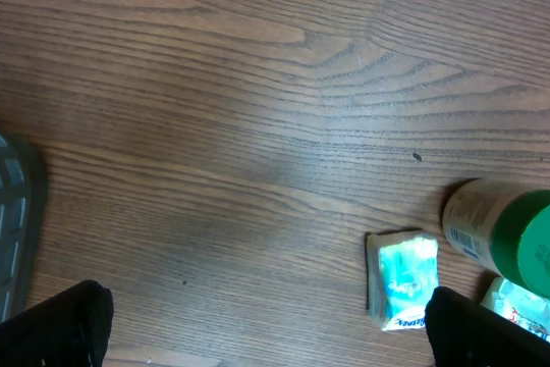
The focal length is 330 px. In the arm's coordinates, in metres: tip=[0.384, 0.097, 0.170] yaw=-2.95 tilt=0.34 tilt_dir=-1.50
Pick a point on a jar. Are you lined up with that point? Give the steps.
Jar: pixel (517, 225)
Where the gripper would land: (256, 200)
Error right in the image ~ 0.157 m
Error up in the image ~ -0.002 m
Image right, in the arm's axes = (cos(yaw), sin(yaw)) = (cos(-2.95), sin(-2.95)) = (-0.982, -0.190)
Image up, in the arm's axes = (-sin(yaw), cos(yaw)) = (0.190, -0.982)
Move = error right * image right + error up * image up = 0.157 * (-0.982, -0.190) + (-0.002) * (0.190, -0.982) = (-0.155, -0.028) m
New position = tip + move = (0.384, 0.097) + (-0.155, -0.028) = (0.229, 0.069) m
Length of the move = sqrt((-0.155)**2 + (-0.028)**2) = 0.158 m
Lined up (within 0.02 m)? 0.158 >= 0.02, so no
